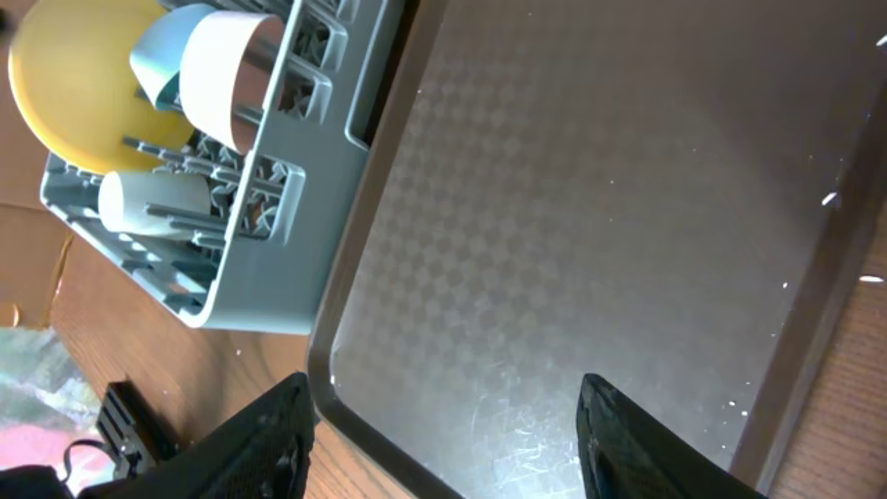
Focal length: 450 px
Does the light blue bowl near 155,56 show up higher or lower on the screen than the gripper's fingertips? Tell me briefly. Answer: The light blue bowl near 155,56 is higher in the photo.
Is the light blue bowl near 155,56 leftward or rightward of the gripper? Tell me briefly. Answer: From what I can see, left.
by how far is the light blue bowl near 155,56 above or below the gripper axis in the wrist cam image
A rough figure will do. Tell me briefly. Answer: Roughly 62 mm up.
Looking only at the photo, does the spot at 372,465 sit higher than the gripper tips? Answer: No.
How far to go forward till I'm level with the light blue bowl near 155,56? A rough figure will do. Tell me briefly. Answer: That'd be 359 mm.
